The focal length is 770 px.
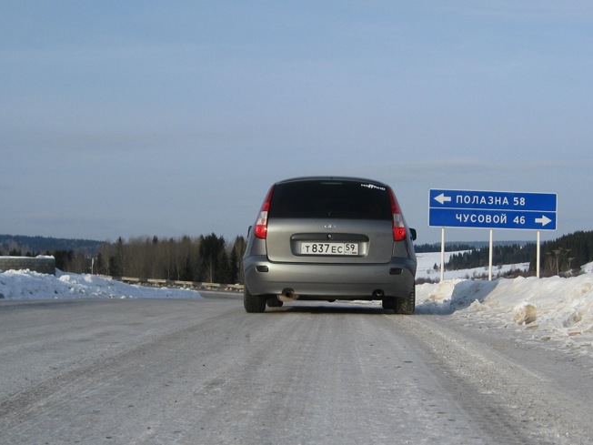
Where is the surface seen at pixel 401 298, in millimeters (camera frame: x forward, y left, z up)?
(10491, -1436, -1032)

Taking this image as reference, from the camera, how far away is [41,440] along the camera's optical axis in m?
3.43

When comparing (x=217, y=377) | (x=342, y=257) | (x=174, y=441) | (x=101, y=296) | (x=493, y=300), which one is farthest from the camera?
(x=101, y=296)

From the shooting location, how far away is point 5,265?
2872 cm

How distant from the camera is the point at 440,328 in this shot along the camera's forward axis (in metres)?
8.50

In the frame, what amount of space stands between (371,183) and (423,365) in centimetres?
522

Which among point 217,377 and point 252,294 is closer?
point 217,377

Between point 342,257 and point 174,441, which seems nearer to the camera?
point 174,441

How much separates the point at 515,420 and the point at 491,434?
339mm

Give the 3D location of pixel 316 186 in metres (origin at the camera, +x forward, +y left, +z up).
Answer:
(10.55, -0.27, 0.50)

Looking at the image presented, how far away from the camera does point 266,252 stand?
9991mm

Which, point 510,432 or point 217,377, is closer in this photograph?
point 510,432

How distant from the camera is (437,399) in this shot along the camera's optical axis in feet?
14.3

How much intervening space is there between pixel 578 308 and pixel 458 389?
4.91 meters

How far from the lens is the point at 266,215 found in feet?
33.5

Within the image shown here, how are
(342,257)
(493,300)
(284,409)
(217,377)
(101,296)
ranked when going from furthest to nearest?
(101,296) > (493,300) > (342,257) > (217,377) > (284,409)

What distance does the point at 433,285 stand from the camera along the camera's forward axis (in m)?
21.1

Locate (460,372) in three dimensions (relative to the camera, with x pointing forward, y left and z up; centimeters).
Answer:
(529, -113, -104)

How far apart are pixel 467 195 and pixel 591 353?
16.9 meters

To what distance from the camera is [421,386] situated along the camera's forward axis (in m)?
4.75

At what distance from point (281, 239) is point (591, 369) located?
5129mm

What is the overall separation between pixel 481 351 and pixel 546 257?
2727 cm

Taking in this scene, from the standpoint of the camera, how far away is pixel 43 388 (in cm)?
462
